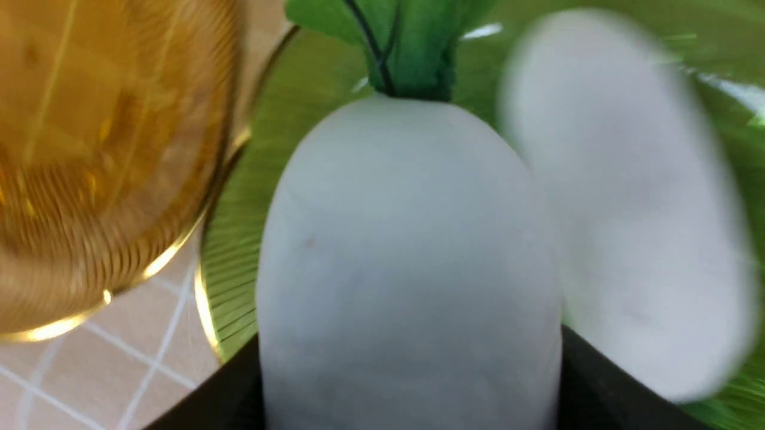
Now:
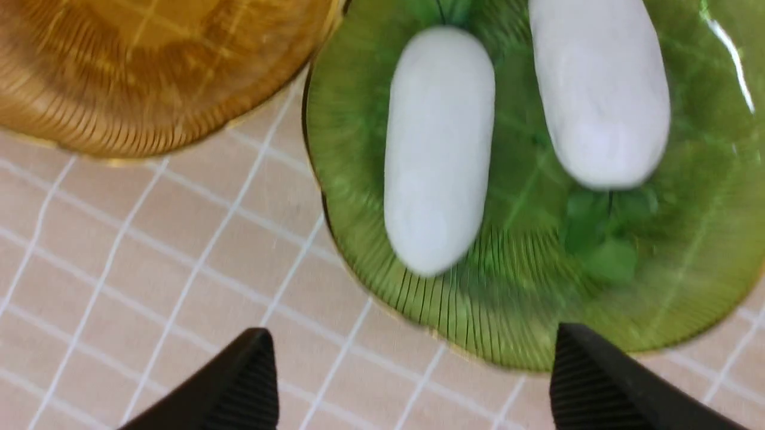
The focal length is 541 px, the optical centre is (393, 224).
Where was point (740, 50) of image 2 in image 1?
out of view
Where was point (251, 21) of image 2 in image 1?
[150, 134]
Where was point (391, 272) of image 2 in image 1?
out of view
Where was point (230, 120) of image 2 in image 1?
[125, 277]
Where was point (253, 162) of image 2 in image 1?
[173, 309]
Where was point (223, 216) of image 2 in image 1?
[147, 374]
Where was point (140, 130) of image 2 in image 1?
[36, 283]
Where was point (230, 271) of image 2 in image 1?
out of view
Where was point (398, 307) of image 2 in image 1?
out of view
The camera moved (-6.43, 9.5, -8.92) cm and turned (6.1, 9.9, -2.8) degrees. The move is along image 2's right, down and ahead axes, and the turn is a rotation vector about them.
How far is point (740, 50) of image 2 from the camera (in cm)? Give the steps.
Same point in image 1: out of view, so can't triangulate
Depth by eye ~ 28.7 cm
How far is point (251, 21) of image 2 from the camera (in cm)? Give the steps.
Same point in image 1: (150, 134)
Lens distortion: small
Corrected for the turn = (150, 134) rotated by (-6.1, -9.9, 2.8) degrees = (35, 171)
Disparity in x = 35 - 251 = -216 px
Pixels from centre = 35 - 393 = -358 px
Depth = (focal length * move right - pixels from centre * move ahead) / disparity = (541 * (-6.43) - (-358) * (-8.92)) / (-216) = (-3478.63 - 3193.36) / (-216) = -6671.99 / (-216) = 30.9 cm
